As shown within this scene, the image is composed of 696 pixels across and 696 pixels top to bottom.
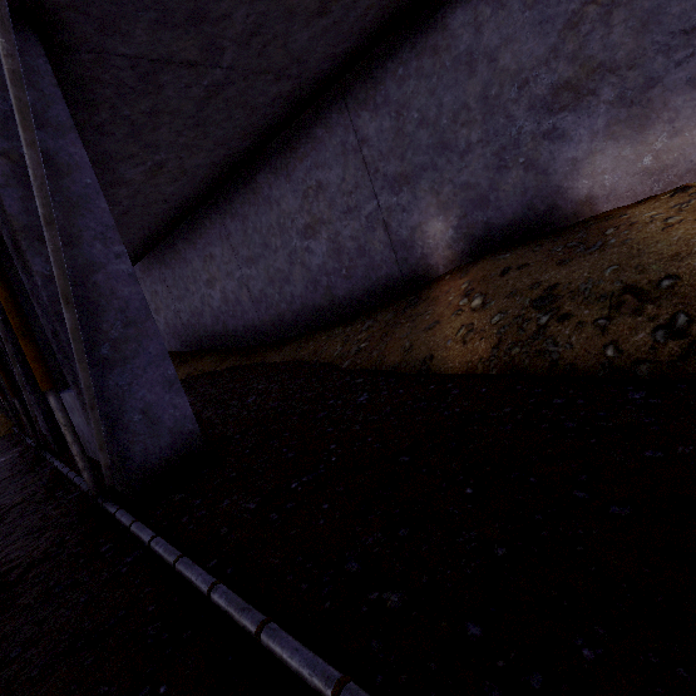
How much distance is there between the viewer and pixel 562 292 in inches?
115

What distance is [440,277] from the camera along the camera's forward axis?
17.0 feet

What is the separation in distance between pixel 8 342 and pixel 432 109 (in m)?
5.57

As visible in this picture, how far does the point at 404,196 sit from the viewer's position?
5.24 meters

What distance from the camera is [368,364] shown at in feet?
14.5

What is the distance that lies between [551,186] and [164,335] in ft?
38.8

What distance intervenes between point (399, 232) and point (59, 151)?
391 cm

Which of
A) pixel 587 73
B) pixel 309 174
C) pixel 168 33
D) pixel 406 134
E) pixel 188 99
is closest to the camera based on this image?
pixel 168 33

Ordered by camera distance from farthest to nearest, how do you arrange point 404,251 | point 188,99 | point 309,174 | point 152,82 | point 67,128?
point 309,174 > point 404,251 > point 188,99 > point 152,82 > point 67,128

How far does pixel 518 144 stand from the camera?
13.6 feet

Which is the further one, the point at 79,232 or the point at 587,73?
the point at 587,73

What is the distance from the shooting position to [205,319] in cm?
1041

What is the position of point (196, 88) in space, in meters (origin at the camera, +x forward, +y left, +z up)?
(4.26, 1.68, 2.89)

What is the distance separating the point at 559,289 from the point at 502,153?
2.12 m

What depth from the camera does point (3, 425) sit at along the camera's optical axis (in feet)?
37.5

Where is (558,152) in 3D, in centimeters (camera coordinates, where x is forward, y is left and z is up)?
(394, -208, 195)

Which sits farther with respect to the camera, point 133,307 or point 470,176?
point 470,176

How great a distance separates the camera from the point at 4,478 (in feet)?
17.4

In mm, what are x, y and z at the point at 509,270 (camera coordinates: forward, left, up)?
(3776, -1514, 746)

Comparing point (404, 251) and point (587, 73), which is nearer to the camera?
point (587, 73)

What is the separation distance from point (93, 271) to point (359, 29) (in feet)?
12.5

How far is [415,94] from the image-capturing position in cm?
464

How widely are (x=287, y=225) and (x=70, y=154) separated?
14.2ft
